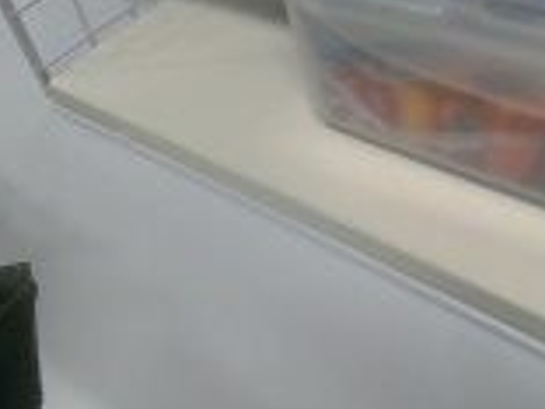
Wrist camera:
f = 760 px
depth of the spot at 284,197 (centimetres) = 24.3
more distant of the spot at 445,78 / the spot at 218,221 = spot at 218,221
the spot at 431,302 z-depth (centimetres) = 21.5
